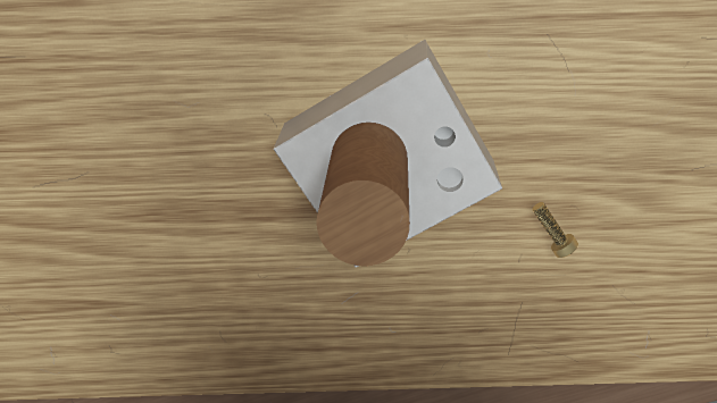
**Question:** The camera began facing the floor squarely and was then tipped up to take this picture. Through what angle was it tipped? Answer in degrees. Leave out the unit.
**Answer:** 22

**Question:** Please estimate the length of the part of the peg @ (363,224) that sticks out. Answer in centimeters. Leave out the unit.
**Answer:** 6.3

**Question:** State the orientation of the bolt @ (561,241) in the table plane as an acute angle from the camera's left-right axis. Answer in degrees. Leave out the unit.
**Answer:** 54

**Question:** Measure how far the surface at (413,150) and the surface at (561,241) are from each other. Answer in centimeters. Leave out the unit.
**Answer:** 8.7

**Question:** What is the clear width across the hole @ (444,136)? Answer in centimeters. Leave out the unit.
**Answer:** 0.8

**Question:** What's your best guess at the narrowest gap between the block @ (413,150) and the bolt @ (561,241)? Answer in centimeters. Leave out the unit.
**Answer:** 2.7

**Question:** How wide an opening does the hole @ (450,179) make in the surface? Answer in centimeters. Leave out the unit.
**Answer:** 1.0

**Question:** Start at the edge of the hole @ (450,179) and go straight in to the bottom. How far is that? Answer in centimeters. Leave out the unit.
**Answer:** 0.5

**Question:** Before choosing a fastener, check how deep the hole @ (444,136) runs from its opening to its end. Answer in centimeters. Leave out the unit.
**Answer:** 1.0

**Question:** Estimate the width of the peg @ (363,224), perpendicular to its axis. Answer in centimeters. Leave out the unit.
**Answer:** 2.9

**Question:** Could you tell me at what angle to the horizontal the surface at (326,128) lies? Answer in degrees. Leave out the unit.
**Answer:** 0

